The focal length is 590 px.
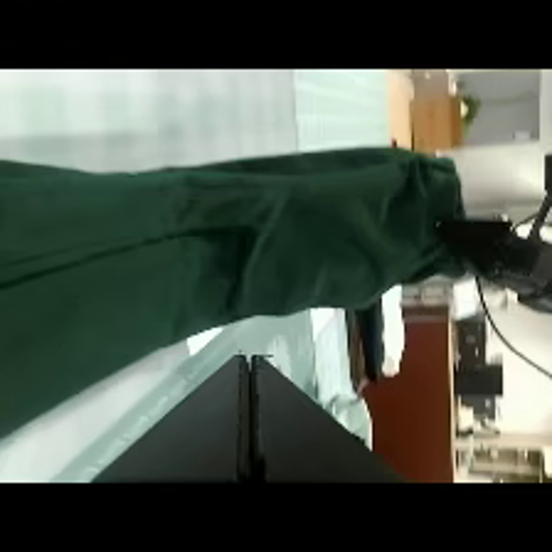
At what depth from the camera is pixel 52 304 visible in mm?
329

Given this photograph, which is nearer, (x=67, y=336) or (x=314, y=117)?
(x=67, y=336)

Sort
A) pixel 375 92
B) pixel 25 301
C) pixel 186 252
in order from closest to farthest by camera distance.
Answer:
pixel 25 301 → pixel 186 252 → pixel 375 92

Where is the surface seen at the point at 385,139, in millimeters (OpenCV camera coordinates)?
(360, -411, 1660)

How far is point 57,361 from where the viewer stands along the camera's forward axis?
34.0 centimetres

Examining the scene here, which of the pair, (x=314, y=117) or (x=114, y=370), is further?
(x=314, y=117)

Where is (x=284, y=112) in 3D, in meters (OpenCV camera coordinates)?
(0.037, -0.235, 0.801)

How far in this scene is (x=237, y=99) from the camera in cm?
64.3

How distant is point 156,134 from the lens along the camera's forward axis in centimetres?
47.8

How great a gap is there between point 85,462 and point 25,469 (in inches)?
2.15

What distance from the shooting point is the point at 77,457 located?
0.378 meters

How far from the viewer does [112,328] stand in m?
0.378

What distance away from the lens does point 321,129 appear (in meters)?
0.987

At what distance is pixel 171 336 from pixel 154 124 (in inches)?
6.72

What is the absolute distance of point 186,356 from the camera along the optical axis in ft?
1.712

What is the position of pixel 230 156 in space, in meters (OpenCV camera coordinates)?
(-0.028, -0.136, 0.624)

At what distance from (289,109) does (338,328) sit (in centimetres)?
41.8

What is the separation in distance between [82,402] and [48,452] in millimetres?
41

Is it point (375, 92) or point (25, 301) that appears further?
point (375, 92)

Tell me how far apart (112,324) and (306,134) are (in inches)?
23.95

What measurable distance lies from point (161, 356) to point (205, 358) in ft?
0.279

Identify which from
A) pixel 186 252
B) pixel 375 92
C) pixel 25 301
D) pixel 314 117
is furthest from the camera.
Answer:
pixel 375 92

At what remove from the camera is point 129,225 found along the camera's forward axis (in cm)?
37.6
